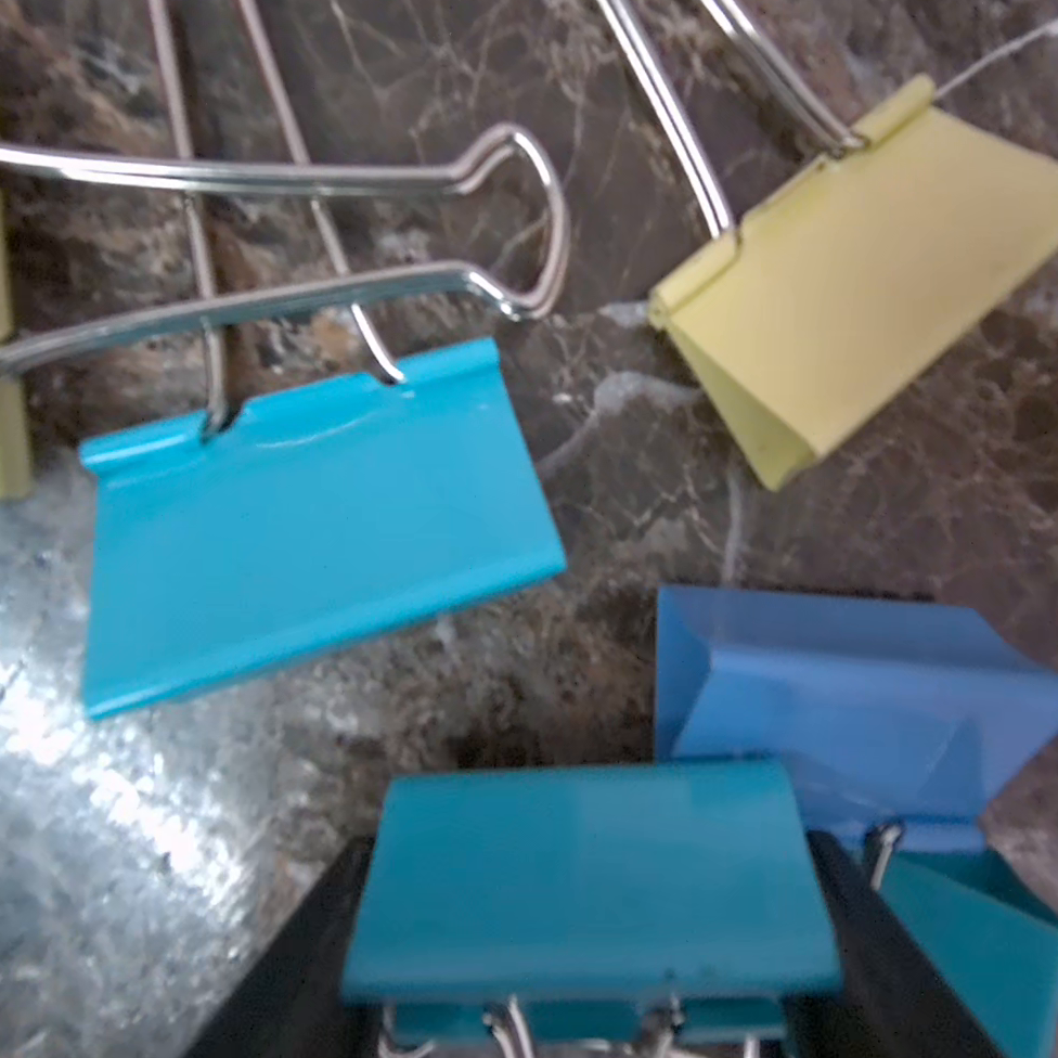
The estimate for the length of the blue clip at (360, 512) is 5.0 cm.
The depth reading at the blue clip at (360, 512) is 8.4 cm.
